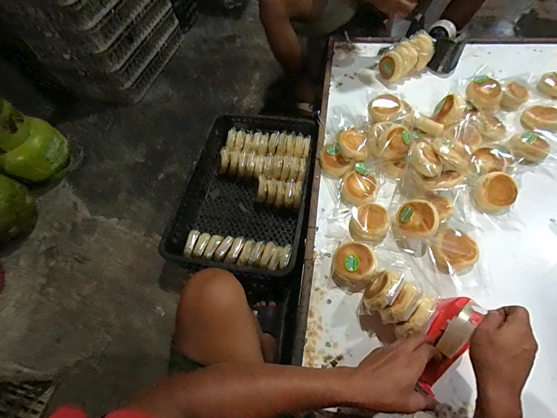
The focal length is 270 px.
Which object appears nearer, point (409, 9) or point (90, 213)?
point (409, 9)

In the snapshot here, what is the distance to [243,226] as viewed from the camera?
0.980 meters

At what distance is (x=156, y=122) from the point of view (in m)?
1.390

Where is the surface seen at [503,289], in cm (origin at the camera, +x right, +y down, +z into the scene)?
(49.6, 17.6, 56.3)

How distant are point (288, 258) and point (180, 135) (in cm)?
97.2

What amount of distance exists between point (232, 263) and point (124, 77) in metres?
1.063

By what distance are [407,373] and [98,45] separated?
149.0cm

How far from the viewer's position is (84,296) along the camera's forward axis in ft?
3.080

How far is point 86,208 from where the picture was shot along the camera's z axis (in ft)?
3.602

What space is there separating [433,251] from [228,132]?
835 millimetres

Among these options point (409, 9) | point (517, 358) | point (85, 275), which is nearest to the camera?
point (517, 358)

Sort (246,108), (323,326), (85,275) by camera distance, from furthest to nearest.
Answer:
(246,108)
(85,275)
(323,326)

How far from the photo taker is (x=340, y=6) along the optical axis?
1007mm

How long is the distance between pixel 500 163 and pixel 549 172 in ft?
0.536

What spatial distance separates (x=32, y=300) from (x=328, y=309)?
0.973m

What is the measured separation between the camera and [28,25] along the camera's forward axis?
114.5cm

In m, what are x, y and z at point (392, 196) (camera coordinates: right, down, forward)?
(0.299, -0.033, 0.688)

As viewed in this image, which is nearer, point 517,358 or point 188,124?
point 517,358

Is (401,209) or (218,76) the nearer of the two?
(401,209)

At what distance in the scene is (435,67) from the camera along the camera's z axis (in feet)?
2.908

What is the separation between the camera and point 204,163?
1.040 metres

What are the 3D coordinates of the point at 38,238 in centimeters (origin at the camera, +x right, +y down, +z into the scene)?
(-82.0, 10.0, 96.7)

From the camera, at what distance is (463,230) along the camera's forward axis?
60.3cm
